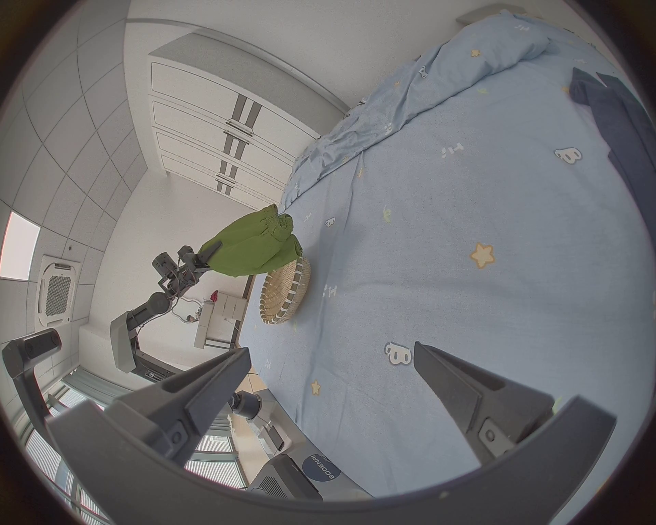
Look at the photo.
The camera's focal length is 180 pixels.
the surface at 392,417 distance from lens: 21.3 centimetres.
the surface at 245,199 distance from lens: 214.7 centimetres.
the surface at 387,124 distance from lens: 46.4 centimetres.
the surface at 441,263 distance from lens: 25.0 centimetres.
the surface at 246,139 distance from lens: 120.4 centimetres.
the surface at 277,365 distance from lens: 54.4 centimetres.
